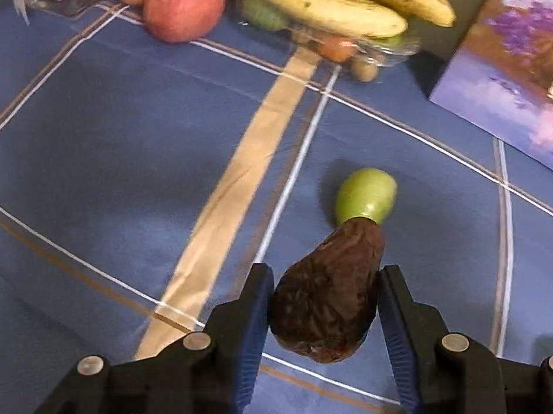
A time-of-flight sensor at the camera times light round trips. Which gives the longer round trip: the dark wrinkled avocado or the green fruit at pixel (367, 195)?
The green fruit.
In a NumPy image array indexed as img[row, col] with row 0 at the top, is the row index of the green fruit at pixel (367, 195) smaller than that of the dark wrinkled avocado?
Yes.
If this image loads line by line from the top down, which of the dark wrinkled avocado or the green fruit at pixel (367, 195) appears on screen first?
The green fruit.
